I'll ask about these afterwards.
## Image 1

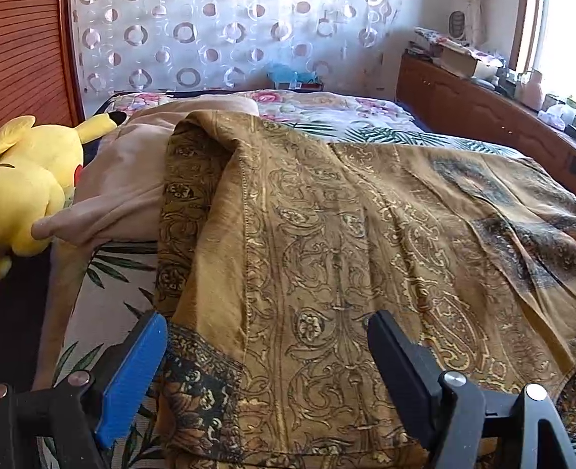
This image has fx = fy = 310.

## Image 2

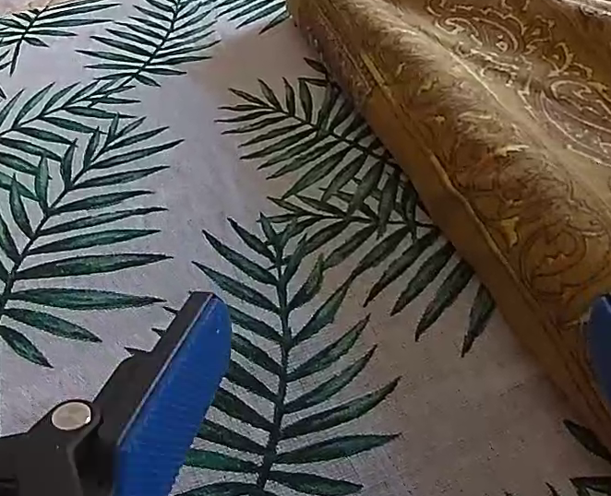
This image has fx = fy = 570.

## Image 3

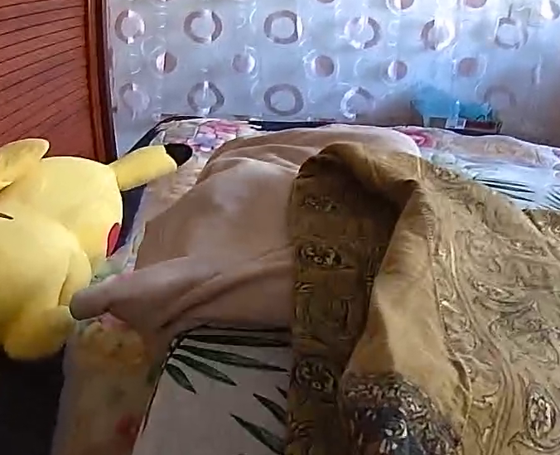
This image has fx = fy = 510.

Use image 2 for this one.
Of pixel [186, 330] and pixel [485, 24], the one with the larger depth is pixel [485, 24].
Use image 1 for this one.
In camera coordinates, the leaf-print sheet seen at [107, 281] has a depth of 0.178 m.
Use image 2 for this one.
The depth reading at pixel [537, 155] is 0.174 m.
